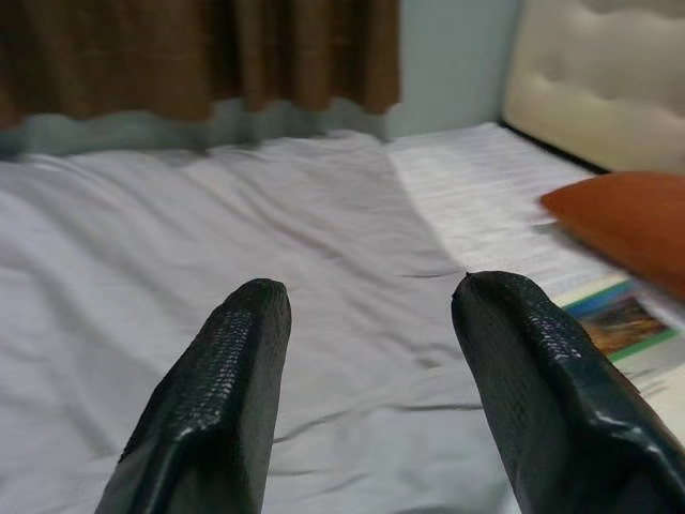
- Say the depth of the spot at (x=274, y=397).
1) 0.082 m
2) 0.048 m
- 1
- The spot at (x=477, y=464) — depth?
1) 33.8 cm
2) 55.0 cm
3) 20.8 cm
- 1
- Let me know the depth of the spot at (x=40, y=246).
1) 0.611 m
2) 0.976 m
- 1
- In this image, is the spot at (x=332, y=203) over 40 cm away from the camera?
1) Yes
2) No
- 1
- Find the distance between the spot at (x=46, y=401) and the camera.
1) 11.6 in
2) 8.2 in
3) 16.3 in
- 3
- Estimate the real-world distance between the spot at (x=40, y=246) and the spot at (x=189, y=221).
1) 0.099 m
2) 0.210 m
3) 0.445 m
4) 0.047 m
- 2
